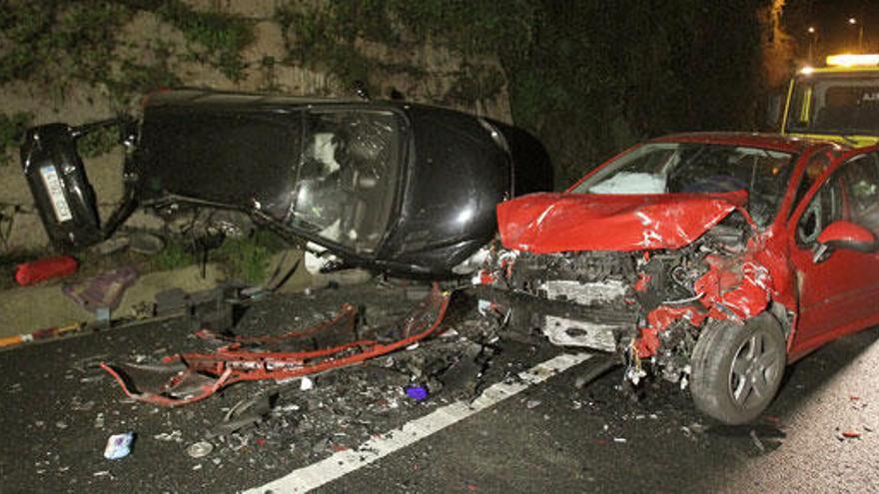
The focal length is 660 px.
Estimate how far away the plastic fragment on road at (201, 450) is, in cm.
347.7
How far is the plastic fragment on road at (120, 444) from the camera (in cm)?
347.5
